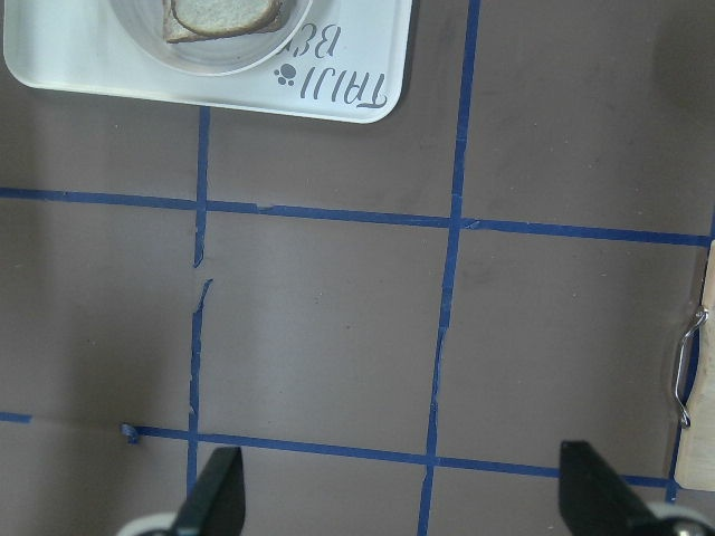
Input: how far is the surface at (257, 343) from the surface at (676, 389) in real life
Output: Roughly 0.409 metres
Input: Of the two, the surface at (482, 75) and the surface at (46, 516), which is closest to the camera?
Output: The surface at (482, 75)
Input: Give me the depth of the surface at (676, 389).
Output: Roughly 0.492 metres
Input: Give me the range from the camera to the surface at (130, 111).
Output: Roughly 0.499 metres
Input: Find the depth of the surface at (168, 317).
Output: Roughly 0.521 metres
